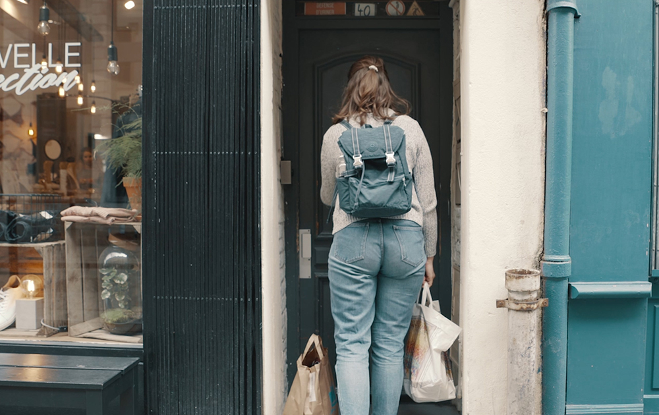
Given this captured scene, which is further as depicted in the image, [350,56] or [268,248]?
[350,56]

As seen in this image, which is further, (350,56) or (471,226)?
(350,56)

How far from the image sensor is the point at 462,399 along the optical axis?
8.51ft

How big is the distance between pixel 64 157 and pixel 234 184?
3.83 ft

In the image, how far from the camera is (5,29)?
2914 millimetres

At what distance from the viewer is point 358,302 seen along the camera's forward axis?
2307mm

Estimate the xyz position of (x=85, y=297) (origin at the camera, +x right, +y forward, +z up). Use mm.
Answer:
(-1457, 2838, -537)

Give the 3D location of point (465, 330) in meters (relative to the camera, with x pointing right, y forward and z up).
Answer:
(0.70, 2.46, -0.64)

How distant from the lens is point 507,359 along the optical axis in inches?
92.8

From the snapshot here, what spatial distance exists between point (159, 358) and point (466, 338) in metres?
1.62

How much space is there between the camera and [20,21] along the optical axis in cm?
291

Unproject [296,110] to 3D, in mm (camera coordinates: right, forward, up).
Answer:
(-209, 3051, 619)

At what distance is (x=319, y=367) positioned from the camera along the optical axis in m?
2.53

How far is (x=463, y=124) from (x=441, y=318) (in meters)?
1.03

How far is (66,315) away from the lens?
282cm

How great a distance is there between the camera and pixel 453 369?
115 inches

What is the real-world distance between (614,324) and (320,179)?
1821mm

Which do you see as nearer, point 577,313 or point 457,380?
point 577,313

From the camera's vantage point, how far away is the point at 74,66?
112 inches

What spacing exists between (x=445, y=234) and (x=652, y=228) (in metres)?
1.10

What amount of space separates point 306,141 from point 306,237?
2.03 ft
